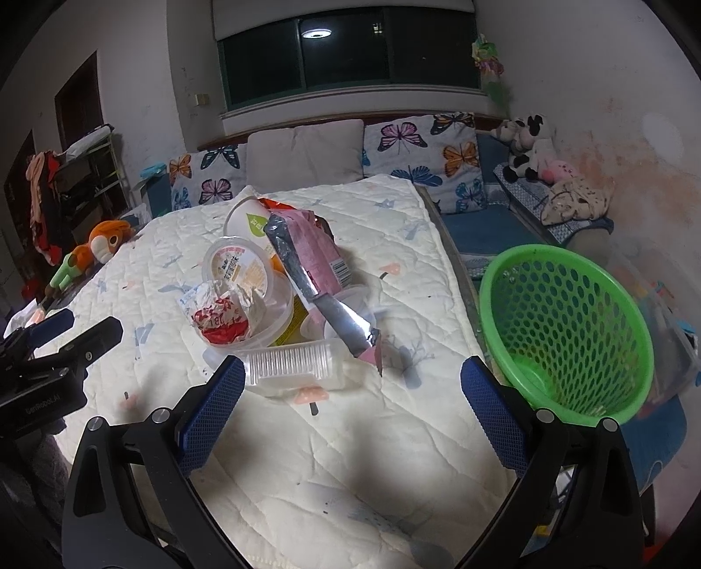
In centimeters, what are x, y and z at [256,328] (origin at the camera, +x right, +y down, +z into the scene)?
(-7.1, 3.5, 19.1)

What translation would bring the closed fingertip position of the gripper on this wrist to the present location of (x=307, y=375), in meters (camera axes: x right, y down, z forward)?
(-0.032, 0.028, 0.049)

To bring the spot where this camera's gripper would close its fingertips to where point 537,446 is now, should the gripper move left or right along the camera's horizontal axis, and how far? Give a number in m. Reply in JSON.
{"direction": "right", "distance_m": 0.051}

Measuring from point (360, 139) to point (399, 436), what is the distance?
118.8 cm

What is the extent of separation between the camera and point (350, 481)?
148 millimetres

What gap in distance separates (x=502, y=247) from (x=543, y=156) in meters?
0.516

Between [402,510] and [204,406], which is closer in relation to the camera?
[204,406]

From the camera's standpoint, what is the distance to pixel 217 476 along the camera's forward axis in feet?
0.484

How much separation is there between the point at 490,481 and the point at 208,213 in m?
0.722

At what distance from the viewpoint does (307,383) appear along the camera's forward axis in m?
0.187

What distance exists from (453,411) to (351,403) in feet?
0.261

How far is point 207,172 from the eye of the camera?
3.747ft

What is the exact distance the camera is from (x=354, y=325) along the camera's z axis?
7.28 inches

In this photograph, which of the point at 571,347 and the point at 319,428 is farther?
the point at 571,347

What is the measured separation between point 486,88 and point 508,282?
1.985 metres

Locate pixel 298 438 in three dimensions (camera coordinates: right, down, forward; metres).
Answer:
(-0.041, 0.118, 0.176)

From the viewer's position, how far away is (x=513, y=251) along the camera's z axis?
31.3 centimetres

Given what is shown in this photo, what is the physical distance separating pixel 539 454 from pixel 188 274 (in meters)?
0.463

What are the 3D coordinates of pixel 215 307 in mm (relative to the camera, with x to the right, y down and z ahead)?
(-96, 17, 171)

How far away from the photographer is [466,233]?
100.3 cm

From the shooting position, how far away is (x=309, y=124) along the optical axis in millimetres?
1355

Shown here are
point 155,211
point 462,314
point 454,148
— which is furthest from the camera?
point 155,211

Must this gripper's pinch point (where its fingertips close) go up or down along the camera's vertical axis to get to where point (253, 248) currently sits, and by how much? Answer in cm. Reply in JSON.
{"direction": "up", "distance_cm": 6.4}

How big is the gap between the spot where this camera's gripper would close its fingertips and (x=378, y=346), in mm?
45

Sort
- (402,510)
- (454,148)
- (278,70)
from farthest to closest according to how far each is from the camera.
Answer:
(278,70) → (454,148) → (402,510)

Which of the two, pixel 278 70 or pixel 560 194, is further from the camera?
pixel 278 70

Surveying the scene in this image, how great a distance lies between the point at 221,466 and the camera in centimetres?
15.5
